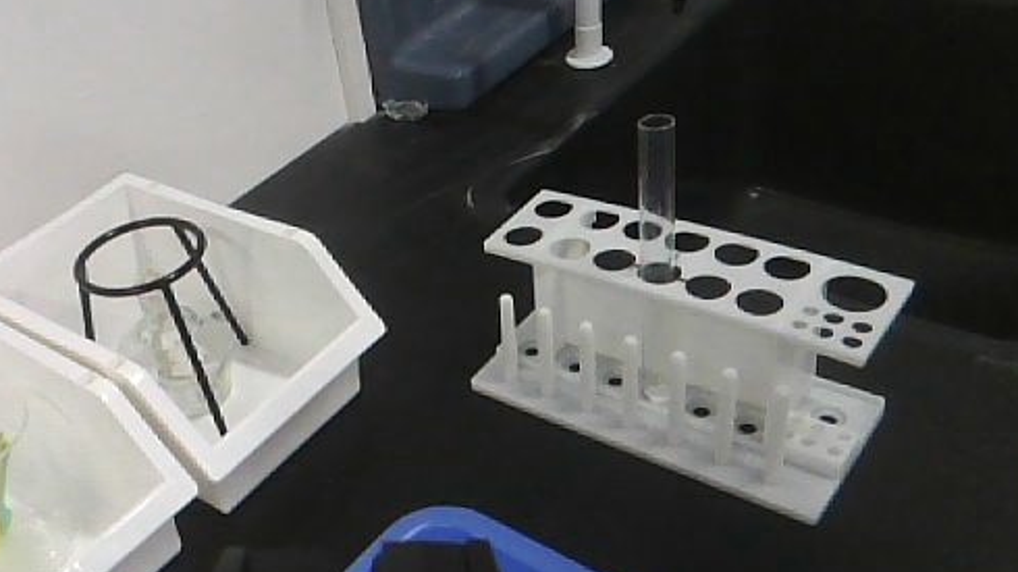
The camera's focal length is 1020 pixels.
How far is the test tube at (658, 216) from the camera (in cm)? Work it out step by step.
Physical span ≈ 9.3 cm
Edge pixels: (658, 115), (658, 281)
Span in the image = 281 - 115 = 166 px
Distance = focal length × physical span / span in the image = 1020 × 9.3 / 166 = 57.1 cm
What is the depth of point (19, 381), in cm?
60.1
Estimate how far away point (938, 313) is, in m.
0.896
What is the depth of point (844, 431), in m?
0.578
